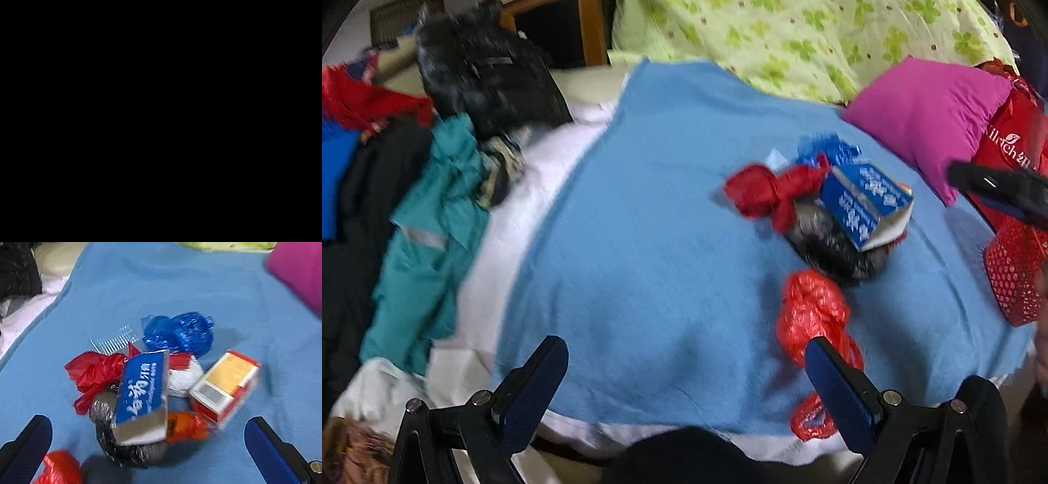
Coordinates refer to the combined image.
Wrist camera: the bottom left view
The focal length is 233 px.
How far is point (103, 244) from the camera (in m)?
0.677
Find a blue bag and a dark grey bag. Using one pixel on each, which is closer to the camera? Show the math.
Blue bag: at (177, 331), depth ≈ 32.3 cm
Dark grey bag: at (120, 452), depth ≈ 24.0 cm
Comparison: 24.0 < 32.3
Answer: dark grey bag
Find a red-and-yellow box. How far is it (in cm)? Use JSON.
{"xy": [226, 384], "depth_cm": 24.6}
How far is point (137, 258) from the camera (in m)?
0.625
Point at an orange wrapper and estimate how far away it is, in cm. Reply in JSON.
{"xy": [186, 428], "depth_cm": 22.2}
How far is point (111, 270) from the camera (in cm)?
63.1
